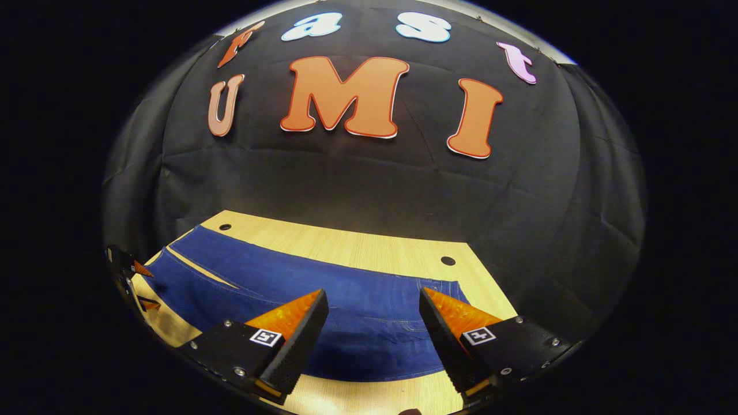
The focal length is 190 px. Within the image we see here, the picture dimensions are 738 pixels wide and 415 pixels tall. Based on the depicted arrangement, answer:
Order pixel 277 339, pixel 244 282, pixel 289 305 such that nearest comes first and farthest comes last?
pixel 277 339, pixel 289 305, pixel 244 282

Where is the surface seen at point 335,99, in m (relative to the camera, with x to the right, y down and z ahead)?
(-0.086, -0.316, 0.372)

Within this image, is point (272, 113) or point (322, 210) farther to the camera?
point (322, 210)

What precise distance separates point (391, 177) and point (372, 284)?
12.27 inches

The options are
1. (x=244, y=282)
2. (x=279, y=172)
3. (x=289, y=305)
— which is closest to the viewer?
(x=289, y=305)

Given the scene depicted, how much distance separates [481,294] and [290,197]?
2.093 feet

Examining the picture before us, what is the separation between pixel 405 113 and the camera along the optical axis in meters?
0.388

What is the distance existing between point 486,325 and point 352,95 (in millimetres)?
506

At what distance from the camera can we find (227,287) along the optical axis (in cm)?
27.5

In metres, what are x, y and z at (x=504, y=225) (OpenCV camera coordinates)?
(0.487, 0.053, 0.538)

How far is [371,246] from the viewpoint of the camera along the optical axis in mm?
554

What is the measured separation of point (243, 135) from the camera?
420 millimetres

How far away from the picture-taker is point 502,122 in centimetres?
36.5

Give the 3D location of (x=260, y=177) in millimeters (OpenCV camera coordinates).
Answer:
(-343, -122, 499)

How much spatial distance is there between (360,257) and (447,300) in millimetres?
397

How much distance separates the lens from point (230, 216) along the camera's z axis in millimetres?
573

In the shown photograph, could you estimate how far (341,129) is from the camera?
41.5cm

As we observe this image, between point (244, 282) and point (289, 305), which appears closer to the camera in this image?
point (289, 305)

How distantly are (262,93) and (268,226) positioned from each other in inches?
19.35

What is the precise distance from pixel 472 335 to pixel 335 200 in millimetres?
512

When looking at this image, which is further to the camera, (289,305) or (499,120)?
(499,120)

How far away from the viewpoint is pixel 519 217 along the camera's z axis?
20.13 inches

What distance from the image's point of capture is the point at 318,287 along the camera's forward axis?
356 mm
